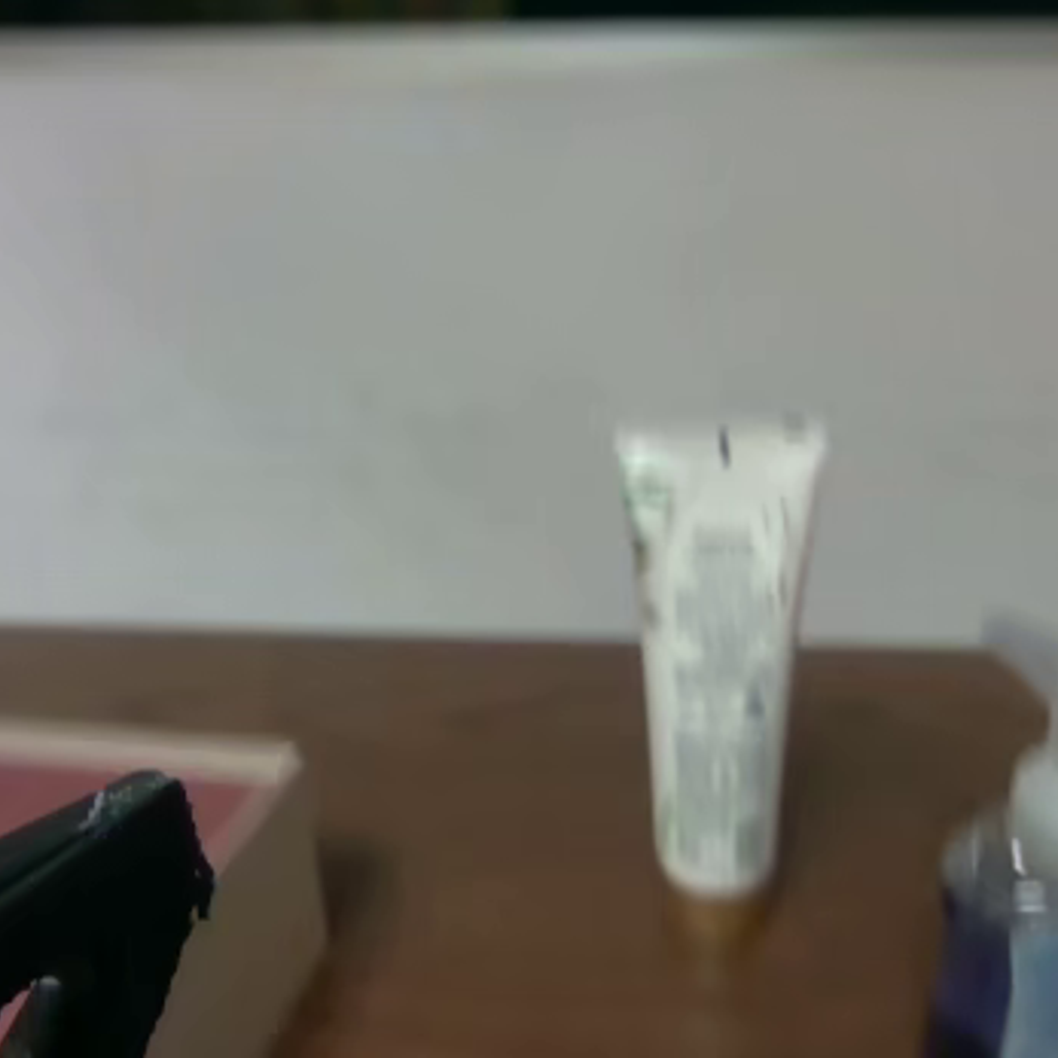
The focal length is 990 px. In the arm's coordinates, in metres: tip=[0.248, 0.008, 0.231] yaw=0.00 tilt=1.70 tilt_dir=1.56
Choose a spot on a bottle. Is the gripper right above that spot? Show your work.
Bottle: at (1050, 971)
Going straight down, the gripper lands: below the image
Error right in the image ≈ 0.106 m
Error up in the image ≈ 0.157 m
Image right, in the arm's axes = (cos(yaw), sin(yaw)) = (cos(0.00), sin(0.00)) = (1.000, 0.000)
Image up, in the arm's axes = (-sin(yaw), cos(yaw)) = (0.000, 1.000)
Move = error right × image right + error up × image up = 0.106 × (1.000, 0.000) + 0.157 × (0.000, 1.000) = (0.106, 0.157) m
Target = tip + move = (0.248, 0.008) + (0.106, 0.157) = (0.354, 0.165) m
Distance to move = √(0.106² + 0.157²) = 0.189 m
Lined up (within 0.02 m)? 0.189 ≥ 0.02, so no
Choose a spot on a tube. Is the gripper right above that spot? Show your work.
Tube: at (718, 480)
Going straight down, the gripper lands: below the image
Error right in the image ≈ 0.018 m
Error up in the image ≈ 0.263 m
Image right, in the arm's axes = (cos(yaw), sin(yaw)) = (cos(0.00), sin(0.00)) = (1.000, 0.000)
Image up, in the arm's axes = (-sin(yaw), cos(yaw)) = (0.000, 1.000)
Move = error right × image right + error up × image up = 0.018 × (1.000, 0.000) + 0.263 × (0.000, 1.000) = (0.018, 0.263) m
Target = tip + move = (0.248, 0.008) + (0.018, 0.263) = (0.266, 0.271) m
Distance to move = √(0.018² + 0.263²) = 0.264 m
Lined up (within 0.02 m)? 0.264 ≥ 0.02, so no
